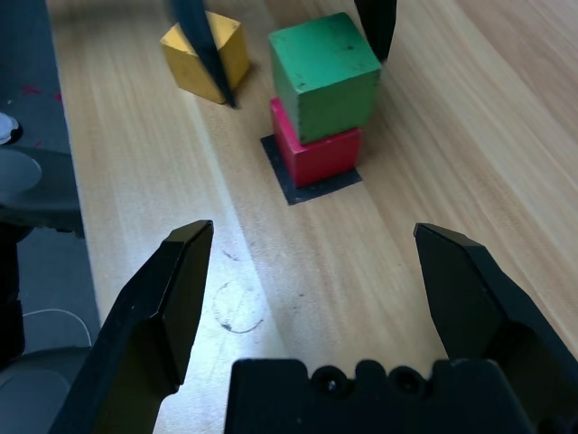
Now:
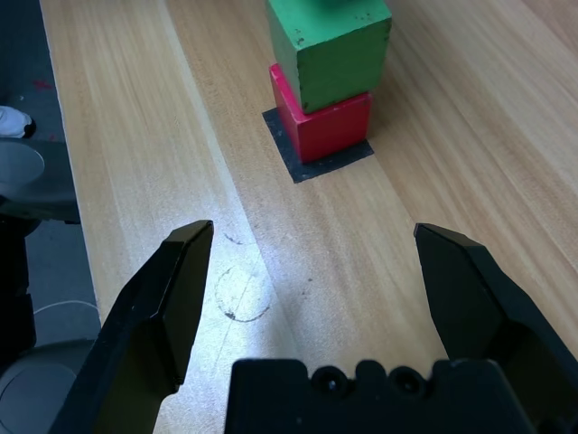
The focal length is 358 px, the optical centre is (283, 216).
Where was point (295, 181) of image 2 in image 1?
[290, 203]
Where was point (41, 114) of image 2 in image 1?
[29, 119]
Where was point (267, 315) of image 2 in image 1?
[261, 327]
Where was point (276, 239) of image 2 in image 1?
[271, 256]
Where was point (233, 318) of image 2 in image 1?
[229, 329]
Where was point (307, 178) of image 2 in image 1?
[300, 201]
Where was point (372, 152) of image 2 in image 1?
[360, 179]
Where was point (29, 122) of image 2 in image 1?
[16, 127]
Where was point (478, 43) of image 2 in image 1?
[456, 85]
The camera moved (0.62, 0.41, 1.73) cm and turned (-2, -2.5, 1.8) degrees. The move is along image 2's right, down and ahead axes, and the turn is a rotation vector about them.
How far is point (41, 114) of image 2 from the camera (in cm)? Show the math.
Match in image 1: (29, 119)
Lens distortion: small
With the camera's turn undone = (29, 119) rotated by (2, 2.5, -1.8) degrees = (47, 116)
Parallax in x = 47 - 41 = 6 px, too small to triangulate
Depth ≈ 124.0 cm
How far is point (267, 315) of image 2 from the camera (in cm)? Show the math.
Match in image 1: (261, 327)
Lens distortion: small
With the camera's turn undone = (261, 327) rotated by (2, 2.5, -1.8) degrees = (280, 314)
Parallax in x = 280 - 267 = 13 px
Pixels from centre = 280 - 283 = -3 px
Depth = (focal length * move right - pixels from centre * move ahead) / parallax = (358 * 0.62 - (-3) * 1.73) / 13 = (221.96 - (-5.19)) / 13 = 227.15 / 13 = 17.5 cm
